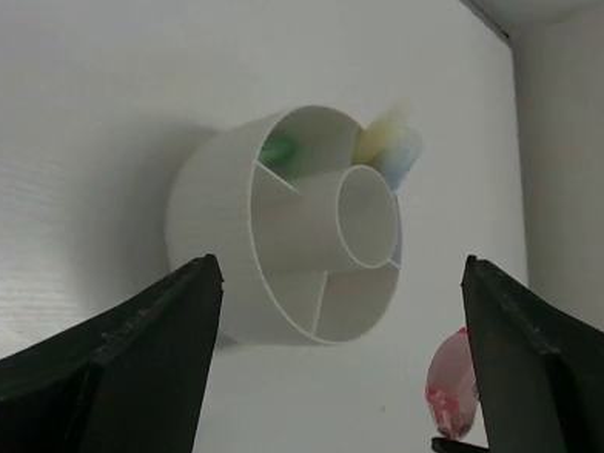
Compute the norm of the vector from the spot at x=291, y=308 to the spot at x=264, y=250. Answer in centimetres. Roughly is fine. Digits only.

4

How far away from the viewer does the spot at x=325, y=335 sit? Answer in centimetres. Roughly is fine. Digits only.

39

how far away is the spot at x=71, y=256 from the camera in this shot
Answer in centimetres. Roughly is fine. Digits only.

35

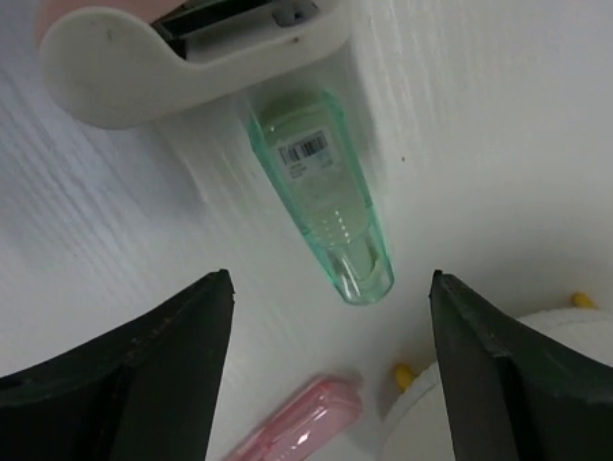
Compute the norm of the vector from the spot at x=79, y=287 to the spot at x=109, y=339. Answer in centimetres. Roughly is fine. Digits only.

9

How far away from the viewer does the spot at x=79, y=287 sit? Answer in centimetres. Roughly is fine. Digits only.

18

how far away is the spot at x=239, y=214 from the camera in this shot
Answer in centimetres. Roughly is fine. Digits only.

17

